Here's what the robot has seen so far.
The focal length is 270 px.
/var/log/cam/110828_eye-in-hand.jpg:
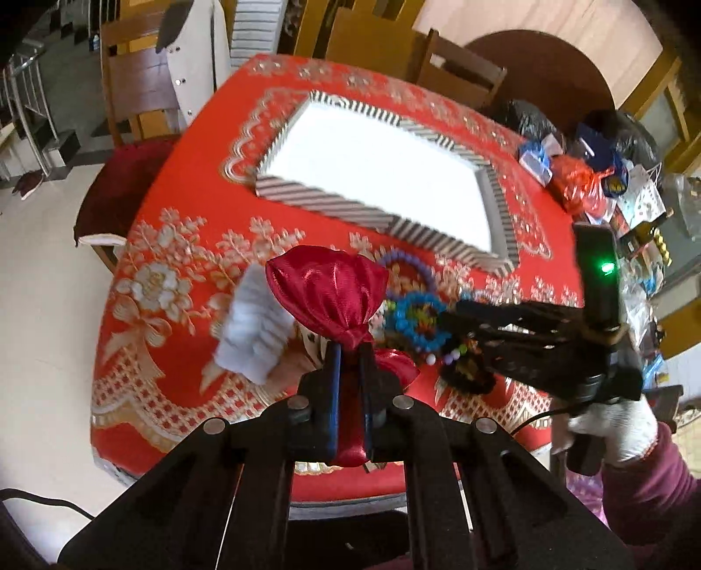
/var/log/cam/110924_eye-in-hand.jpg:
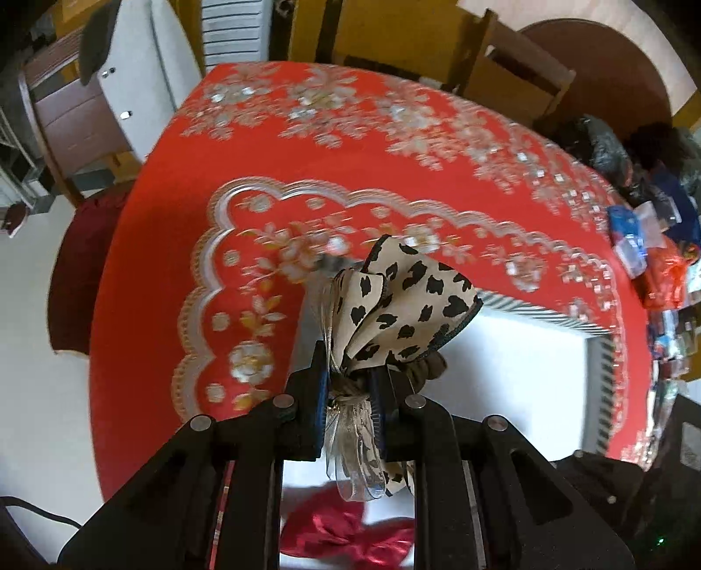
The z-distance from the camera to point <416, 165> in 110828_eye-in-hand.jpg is 37.1 centimetres.
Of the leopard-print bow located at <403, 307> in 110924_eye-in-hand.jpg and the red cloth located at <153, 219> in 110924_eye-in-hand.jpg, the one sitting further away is the red cloth.
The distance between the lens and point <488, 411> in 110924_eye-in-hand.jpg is 17.0 centimetres.
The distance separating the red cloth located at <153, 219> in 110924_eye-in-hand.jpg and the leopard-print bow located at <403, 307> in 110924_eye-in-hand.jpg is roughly 19.6 centimetres.
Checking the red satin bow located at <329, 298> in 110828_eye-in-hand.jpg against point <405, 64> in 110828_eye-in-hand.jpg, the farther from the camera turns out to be point <405, 64> in 110828_eye-in-hand.jpg.
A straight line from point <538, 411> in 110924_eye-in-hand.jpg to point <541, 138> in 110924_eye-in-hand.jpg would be 49.6 centimetres long.
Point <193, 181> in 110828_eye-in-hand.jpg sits 25.7 centimetres from the camera.
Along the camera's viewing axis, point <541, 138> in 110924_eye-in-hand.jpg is 36.9 centimetres out.
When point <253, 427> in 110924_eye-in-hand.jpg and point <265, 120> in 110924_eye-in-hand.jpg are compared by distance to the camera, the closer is point <253, 427> in 110924_eye-in-hand.jpg.
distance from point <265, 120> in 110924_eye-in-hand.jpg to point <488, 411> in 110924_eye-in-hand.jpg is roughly 32.5 centimetres
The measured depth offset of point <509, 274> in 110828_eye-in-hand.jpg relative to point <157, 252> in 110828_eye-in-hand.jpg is 12.5 centimetres.
